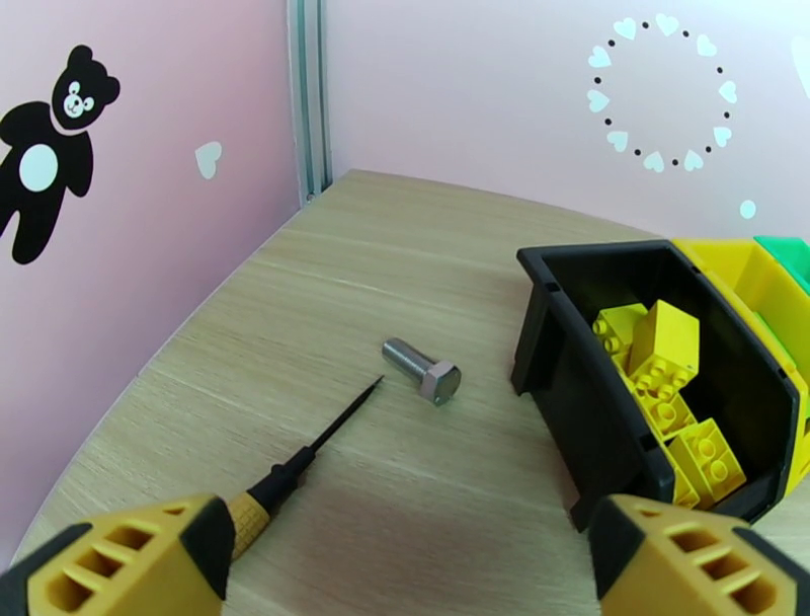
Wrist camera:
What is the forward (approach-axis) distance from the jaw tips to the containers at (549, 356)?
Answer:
12.0 cm
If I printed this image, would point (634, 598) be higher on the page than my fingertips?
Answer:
No
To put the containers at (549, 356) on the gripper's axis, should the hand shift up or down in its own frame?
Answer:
Down
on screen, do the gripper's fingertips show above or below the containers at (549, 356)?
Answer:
Below
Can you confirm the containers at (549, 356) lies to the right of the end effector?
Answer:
Yes
